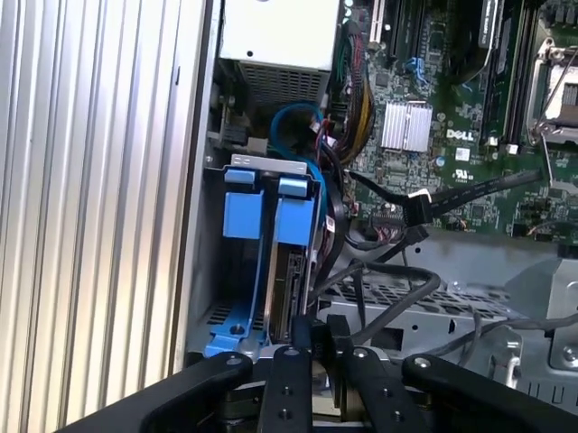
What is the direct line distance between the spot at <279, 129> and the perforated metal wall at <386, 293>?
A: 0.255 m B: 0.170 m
B
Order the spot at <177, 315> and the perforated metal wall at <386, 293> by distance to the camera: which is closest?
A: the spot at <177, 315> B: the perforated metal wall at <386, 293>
A
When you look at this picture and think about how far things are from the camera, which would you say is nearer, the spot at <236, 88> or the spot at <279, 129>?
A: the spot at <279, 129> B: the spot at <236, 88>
B
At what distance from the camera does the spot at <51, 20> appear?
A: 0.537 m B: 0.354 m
B
